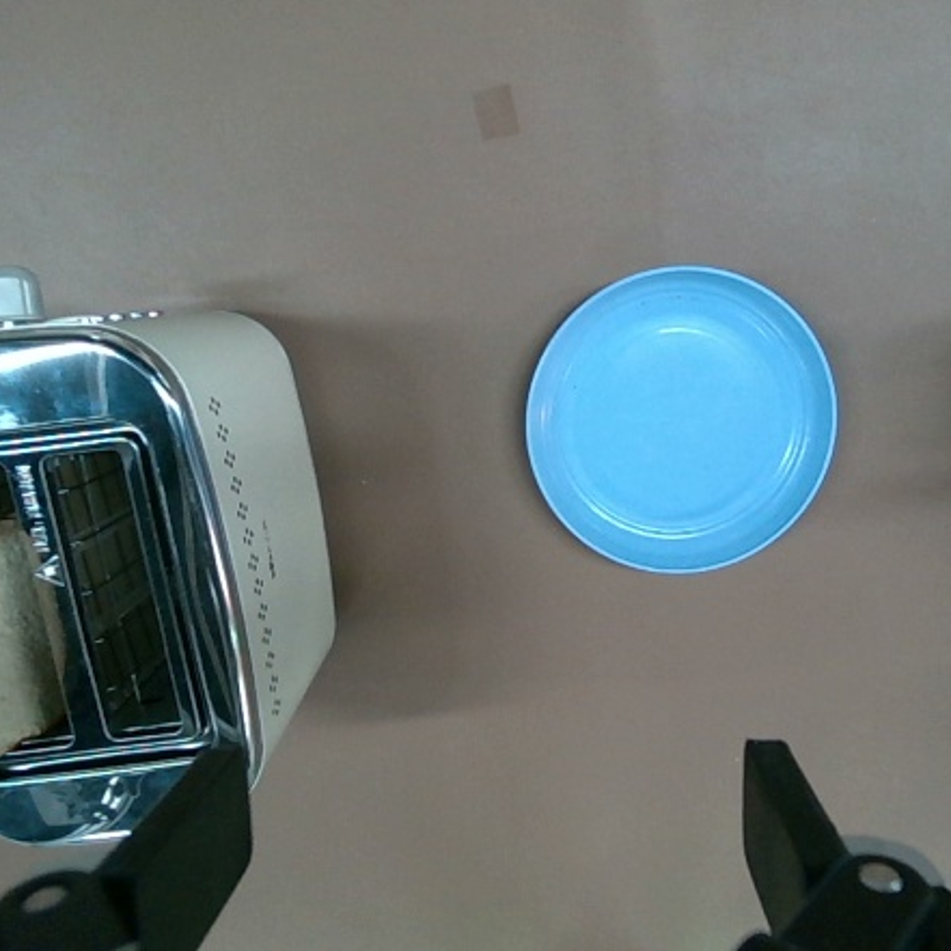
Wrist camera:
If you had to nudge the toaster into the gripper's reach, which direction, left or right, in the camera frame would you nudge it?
right

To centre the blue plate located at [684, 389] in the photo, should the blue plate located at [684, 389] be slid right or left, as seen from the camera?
left

